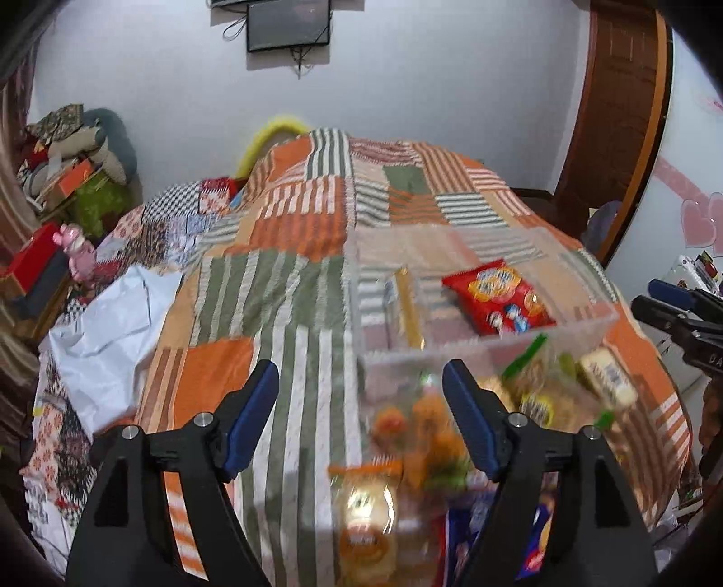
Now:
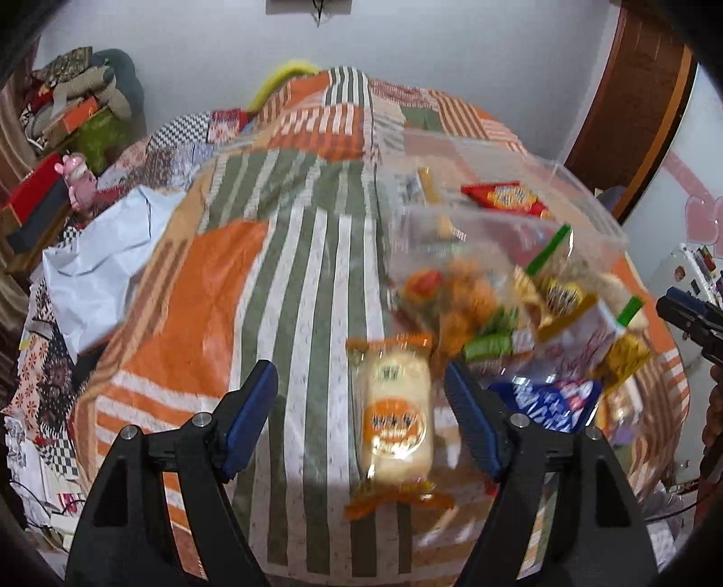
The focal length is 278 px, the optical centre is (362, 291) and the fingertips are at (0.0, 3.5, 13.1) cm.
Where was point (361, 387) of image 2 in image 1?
[339, 509]
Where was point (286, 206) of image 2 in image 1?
[268, 323]
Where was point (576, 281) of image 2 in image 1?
[550, 394]
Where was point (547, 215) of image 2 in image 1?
[532, 298]
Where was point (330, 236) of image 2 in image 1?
[312, 355]
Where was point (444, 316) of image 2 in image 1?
[408, 454]
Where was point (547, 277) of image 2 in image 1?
[522, 387]
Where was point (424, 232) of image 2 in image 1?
[394, 370]
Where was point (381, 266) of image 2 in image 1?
[360, 383]
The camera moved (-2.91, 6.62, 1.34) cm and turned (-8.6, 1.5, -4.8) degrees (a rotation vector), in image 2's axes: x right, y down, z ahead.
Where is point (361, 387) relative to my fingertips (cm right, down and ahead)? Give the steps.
In image 1: (339, 509)
Lens distortion: too large to triangulate
Depth by eye ≈ 14.5 cm
Right of the camera ≈ -0.1 cm
Down from the camera ≈ 5.2 cm
From the fingertips = (right, down, depth) - fingertips = (-0.1, 5.2, 14.5) - (0.0, 3.5, 13.1) = (-0.1, 1.7, 1.4) cm
Would the fingertips close on that exact spot? no
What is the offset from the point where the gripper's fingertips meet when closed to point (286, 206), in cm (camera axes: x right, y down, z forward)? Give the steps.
In image 1: (268, 323)
Lens distortion: too large to triangulate
Depth by eye ≈ 25.4 cm
Right of the camera ≈ -7.4 cm
Down from the camera ≈ -8.3 cm
From the fingertips = (right, down, depth) - fingertips = (-7.4, -8.3, 25.4) - (0.0, 3.5, 13.1) = (-7.4, -11.8, 12.3) cm
Would the fingertips close on that exact spot? no
